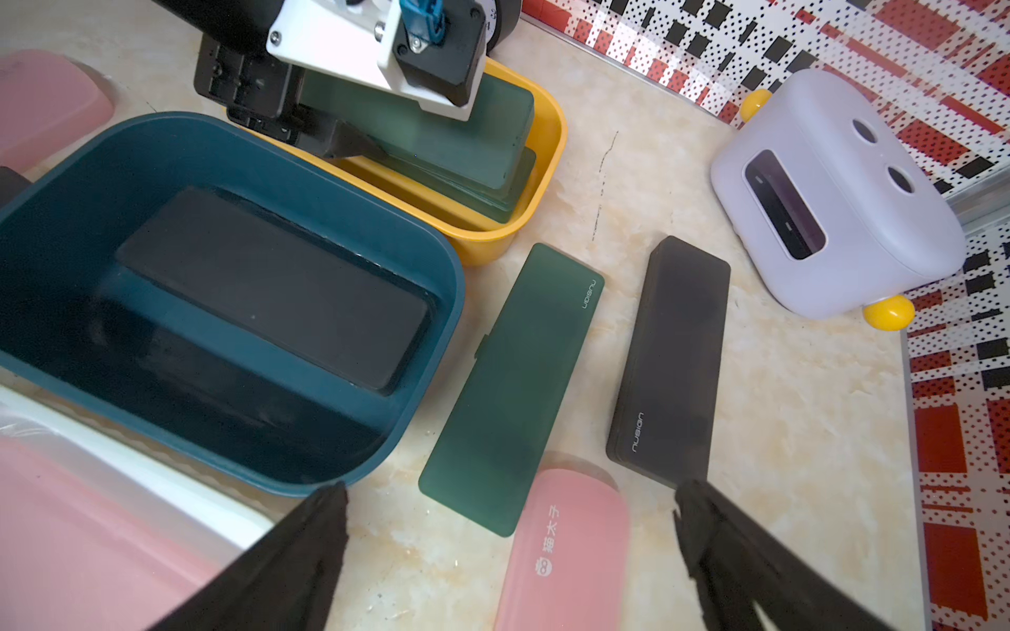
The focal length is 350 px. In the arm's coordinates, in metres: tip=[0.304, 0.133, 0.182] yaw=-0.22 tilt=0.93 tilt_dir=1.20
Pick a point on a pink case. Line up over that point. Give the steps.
Pink case: at (563, 588)
Spot straight below the gripper: (465, 500)
Offset right in the picture ≈ 0.066 m
Offset up in the picture ≈ -0.047 m
Picture right, in the arm's axes = (cos(yaw), sin(yaw)) = (cos(-0.22), sin(-0.22)) = (0.976, -0.218)
Picture up, in the arm's axes = (-sin(yaw), cos(yaw)) = (0.218, 0.976)
Move = offset right · picture right + offset up · picture up = 0.066 · (0.976, -0.218) + (-0.047) · (0.218, 0.976) = (0.054, -0.060) m
Target = tip + move = (0.304, 0.133) + (0.054, -0.060) = (0.358, 0.073) m
Length of the move = √(0.054² + (-0.060)²) = 0.081 m
Lined up before the move (within 0.02 m)? 0.081 ≥ 0.02, so no
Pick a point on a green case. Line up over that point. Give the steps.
Green case: at (482, 465)
Spot straight below the gripper: (465, 500)
Offset right in the picture ≈ 0.010 m
Offset up in the picture ≈ 0.020 m
Picture right, in the arm's axes = (cos(yaw), sin(yaw)) = (cos(-0.22), sin(-0.22)) = (0.976, -0.218)
Picture up, in the arm's axes = (-sin(yaw), cos(yaw)) = (0.218, 0.976)
Move = offset right · picture right + offset up · picture up = 0.010 · (0.976, -0.218) + 0.020 · (0.218, 0.976) = (0.014, 0.017) m
Target = tip + move = (0.304, 0.133) + (0.014, 0.017) = (0.318, 0.150) m
Length of the move = √(0.014² + 0.017²) = 0.022 m
Lined up before the move (within 0.02 m)? 0.022 ≥ 0.02, so no
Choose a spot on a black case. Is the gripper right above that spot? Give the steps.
Black case: at (664, 413)
Spot straight below the gripper: (465, 500)
Offset right in the picture ≈ 0.149 m
Offset up in the picture ≈ 0.057 m
Picture right, in the arm's axes = (cos(yaw), sin(yaw)) = (cos(-0.22), sin(-0.22)) = (0.976, -0.218)
Picture up, in the arm's axes = (-sin(yaw), cos(yaw)) = (0.218, 0.976)
Move = offset right · picture right + offset up · picture up = 0.149 · (0.976, -0.218) + 0.057 · (0.218, 0.976) = (0.158, 0.023) m
Target = tip + move = (0.304, 0.133) + (0.158, 0.023) = (0.462, 0.156) m
Length of the move = √(0.158² + 0.023²) = 0.160 m
Lined up (within 0.02 m)? 0.160 ≥ 0.02, so no
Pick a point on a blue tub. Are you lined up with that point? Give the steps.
Blue tub: at (100, 336)
Spot straight below the gripper: (465, 500)
Offset right in the picture ≈ -0.244 m
Offset up in the picture ≈ 0.089 m
Picture right, in the arm's axes = (cos(yaw), sin(yaw)) = (cos(-0.22), sin(-0.22)) = (0.976, -0.218)
Picture up, in the arm's axes = (-sin(yaw), cos(yaw)) = (0.218, 0.976)
Move = offset right · picture right + offset up · picture up = -0.244 · (0.976, -0.218) + 0.089 · (0.218, 0.976) = (-0.219, 0.140) m
Target = tip + move = (0.304, 0.133) + (-0.219, 0.140) = (0.085, 0.273) m
Length of the move = √((-0.219)² + 0.140²) = 0.260 m
Lined up (within 0.02 m)? 0.260 ≥ 0.02, so no
